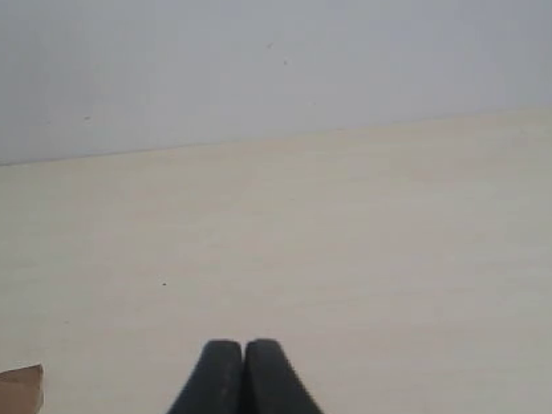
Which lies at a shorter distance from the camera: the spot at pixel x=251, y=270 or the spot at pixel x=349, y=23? the spot at pixel x=251, y=270
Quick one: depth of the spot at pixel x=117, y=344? around 43.4 cm
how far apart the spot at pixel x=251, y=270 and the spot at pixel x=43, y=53 around 32.1 cm
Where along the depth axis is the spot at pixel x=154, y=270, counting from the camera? around 51.0 cm
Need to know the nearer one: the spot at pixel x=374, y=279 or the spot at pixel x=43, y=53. the spot at pixel x=374, y=279
